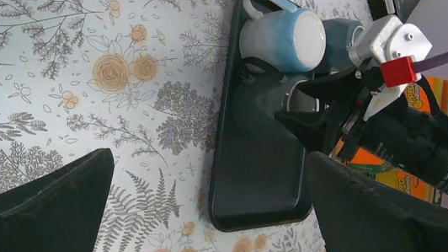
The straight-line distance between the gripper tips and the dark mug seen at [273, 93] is 28 centimeters.
